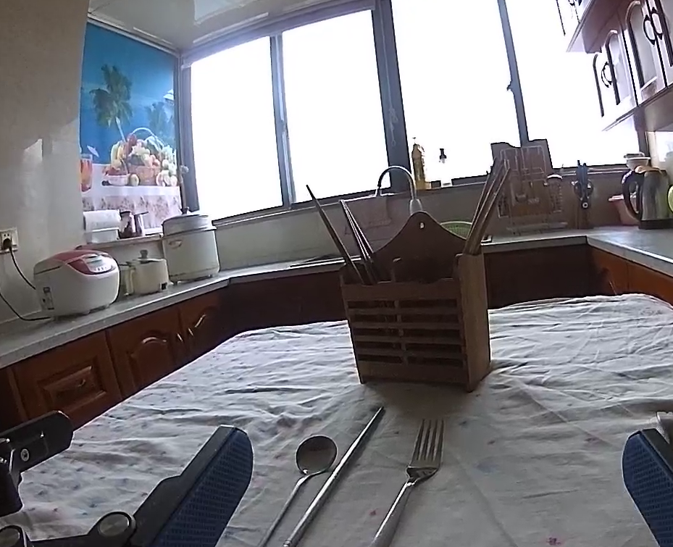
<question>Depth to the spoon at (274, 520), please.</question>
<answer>~0.9ft</answer>
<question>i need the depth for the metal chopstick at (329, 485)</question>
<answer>~1.0ft</answer>
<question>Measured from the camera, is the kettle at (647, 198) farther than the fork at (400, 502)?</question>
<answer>yep</answer>
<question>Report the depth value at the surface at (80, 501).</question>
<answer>~1.0ft</answer>
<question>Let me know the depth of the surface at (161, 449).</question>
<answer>~1.3ft</answer>
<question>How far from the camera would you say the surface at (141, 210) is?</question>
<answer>~7.7ft</answer>
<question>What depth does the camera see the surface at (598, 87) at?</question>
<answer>~5.7ft</answer>
